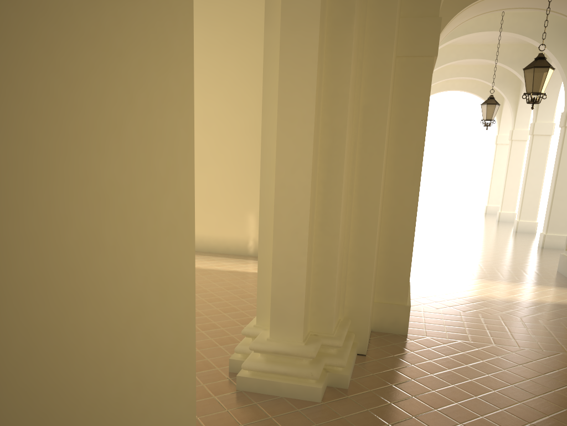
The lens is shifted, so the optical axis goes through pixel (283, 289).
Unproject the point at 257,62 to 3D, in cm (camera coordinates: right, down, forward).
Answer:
(-57, -504, 1073)

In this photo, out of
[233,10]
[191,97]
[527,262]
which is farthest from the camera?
[527,262]

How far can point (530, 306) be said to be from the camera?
846 cm

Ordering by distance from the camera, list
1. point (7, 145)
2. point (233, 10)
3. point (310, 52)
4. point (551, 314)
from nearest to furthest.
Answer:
1. point (7, 145)
2. point (310, 52)
3. point (551, 314)
4. point (233, 10)

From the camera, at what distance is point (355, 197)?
18.2 ft

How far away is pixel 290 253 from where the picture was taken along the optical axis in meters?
4.74

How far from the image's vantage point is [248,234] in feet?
38.5

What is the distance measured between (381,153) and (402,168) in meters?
1.03

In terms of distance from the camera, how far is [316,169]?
4724 mm

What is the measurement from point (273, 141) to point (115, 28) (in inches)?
182

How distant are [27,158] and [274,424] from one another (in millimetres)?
4195

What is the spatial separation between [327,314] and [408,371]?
1246 mm

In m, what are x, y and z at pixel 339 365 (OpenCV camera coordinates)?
(0.58, 0.78, 5.08)

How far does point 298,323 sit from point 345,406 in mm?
932

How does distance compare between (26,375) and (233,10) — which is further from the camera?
(233,10)

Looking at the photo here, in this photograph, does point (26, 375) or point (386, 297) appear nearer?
point (26, 375)

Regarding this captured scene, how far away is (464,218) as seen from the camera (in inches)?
905

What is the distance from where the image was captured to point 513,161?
21.5 m

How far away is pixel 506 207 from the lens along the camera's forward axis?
22.0m

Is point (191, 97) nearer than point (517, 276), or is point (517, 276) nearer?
point (191, 97)

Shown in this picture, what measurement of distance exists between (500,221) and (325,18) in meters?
20.2

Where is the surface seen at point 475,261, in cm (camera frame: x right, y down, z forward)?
(491, -74, 1236)

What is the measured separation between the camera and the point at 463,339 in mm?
6699
